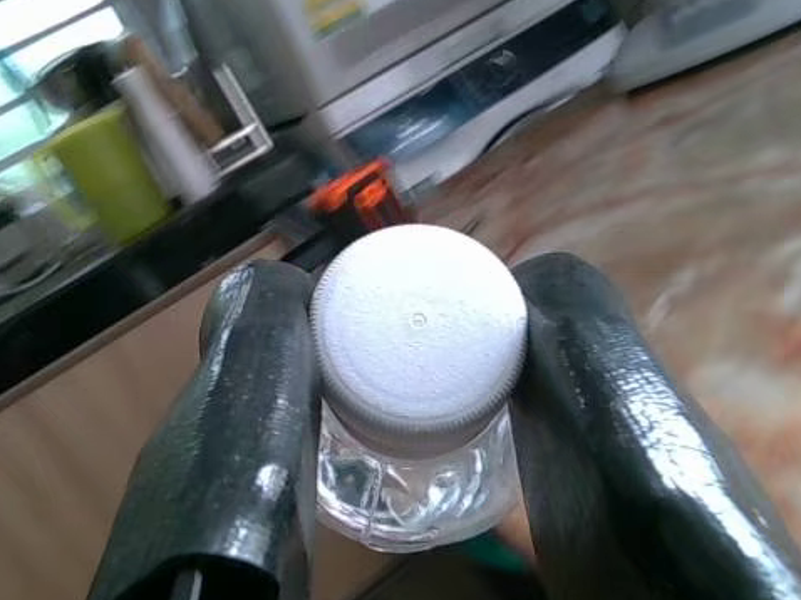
### The white cap located at (416,309) — how wide is it in reality?
It measures about 0.027 meters.

### From the camera, how far is the white cap located at (416,309)?
Around 0.088 meters.

